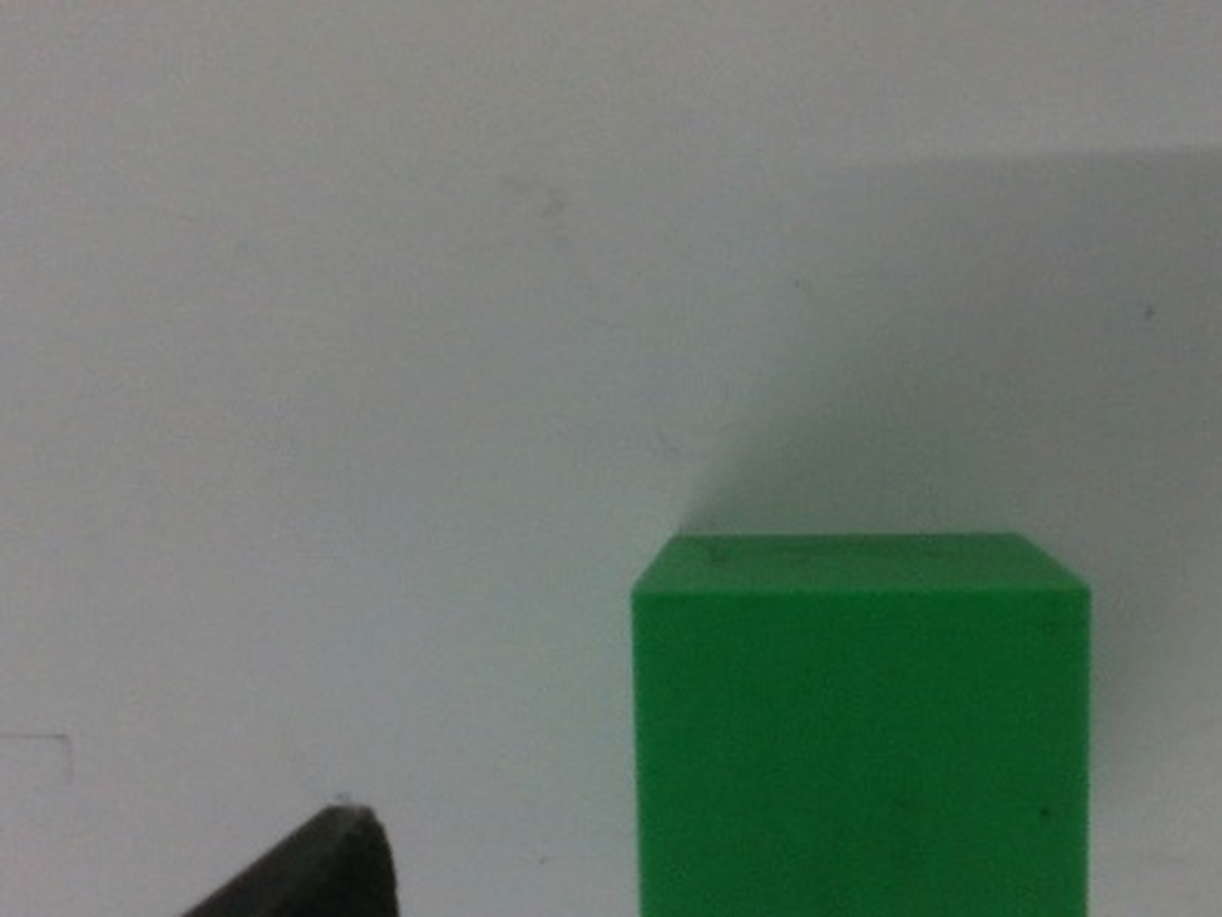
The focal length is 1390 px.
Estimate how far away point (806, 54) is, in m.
0.189
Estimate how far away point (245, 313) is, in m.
0.195
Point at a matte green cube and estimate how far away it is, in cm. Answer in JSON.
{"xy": [859, 662], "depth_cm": 14.9}
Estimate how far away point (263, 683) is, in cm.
20.3
